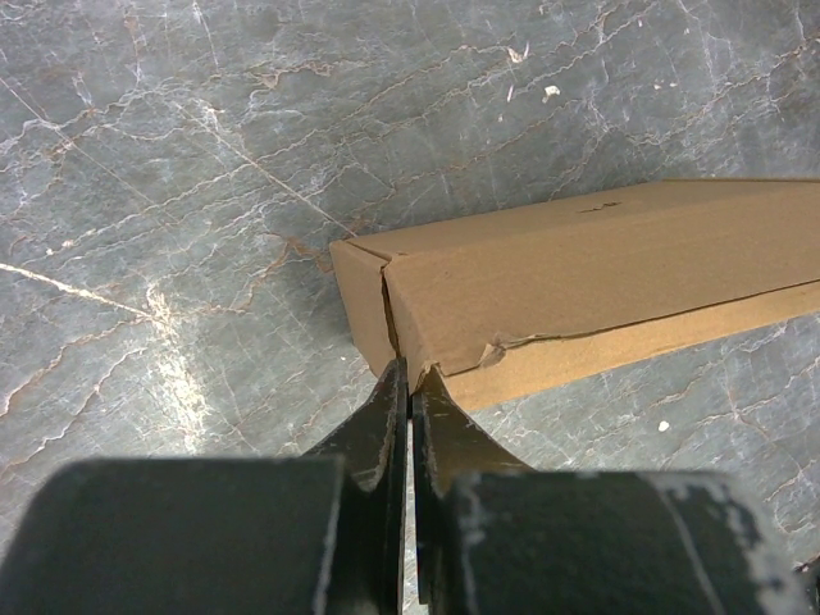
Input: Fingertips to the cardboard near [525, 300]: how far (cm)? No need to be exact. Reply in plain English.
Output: I estimate 4 cm.
